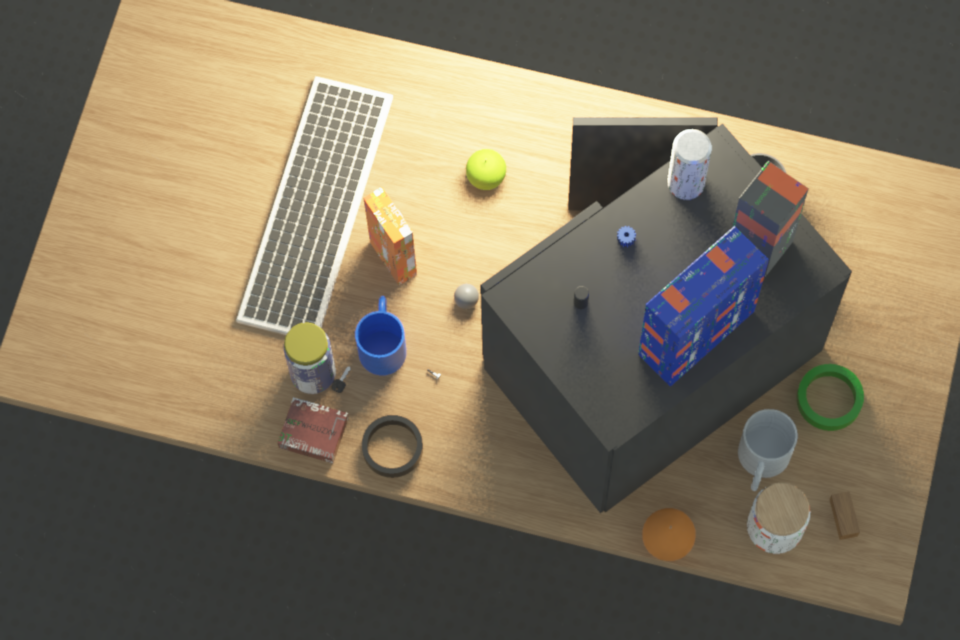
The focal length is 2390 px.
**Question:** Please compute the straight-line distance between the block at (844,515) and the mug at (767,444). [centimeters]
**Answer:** About 16cm.

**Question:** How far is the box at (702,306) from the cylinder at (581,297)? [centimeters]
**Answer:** About 24cm.

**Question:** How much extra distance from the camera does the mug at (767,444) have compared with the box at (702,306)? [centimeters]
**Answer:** About 48cm.

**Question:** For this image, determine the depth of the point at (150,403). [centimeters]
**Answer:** About 368cm.

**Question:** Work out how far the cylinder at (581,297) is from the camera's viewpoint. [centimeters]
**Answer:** About 335cm.

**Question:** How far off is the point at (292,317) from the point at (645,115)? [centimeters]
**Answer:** About 66cm.

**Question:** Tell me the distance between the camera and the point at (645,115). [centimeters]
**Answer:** About 384cm.

